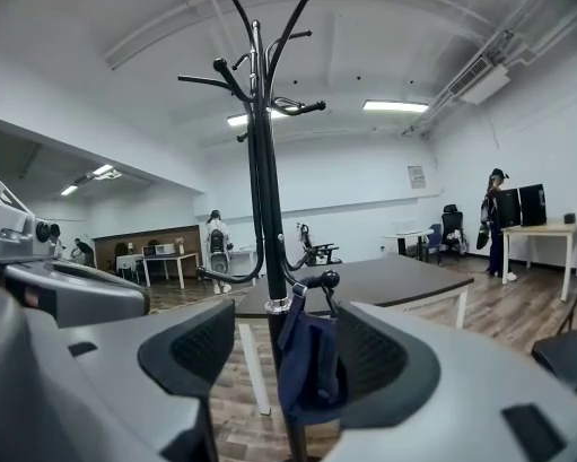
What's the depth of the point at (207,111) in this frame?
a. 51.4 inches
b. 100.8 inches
b
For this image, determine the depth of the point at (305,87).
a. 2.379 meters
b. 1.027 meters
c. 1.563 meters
a
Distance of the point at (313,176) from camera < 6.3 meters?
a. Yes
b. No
a
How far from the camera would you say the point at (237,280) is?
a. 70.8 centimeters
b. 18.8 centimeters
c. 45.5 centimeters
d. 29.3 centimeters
d
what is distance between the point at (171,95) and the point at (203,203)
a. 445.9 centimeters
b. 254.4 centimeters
b
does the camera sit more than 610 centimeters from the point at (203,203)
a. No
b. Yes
a
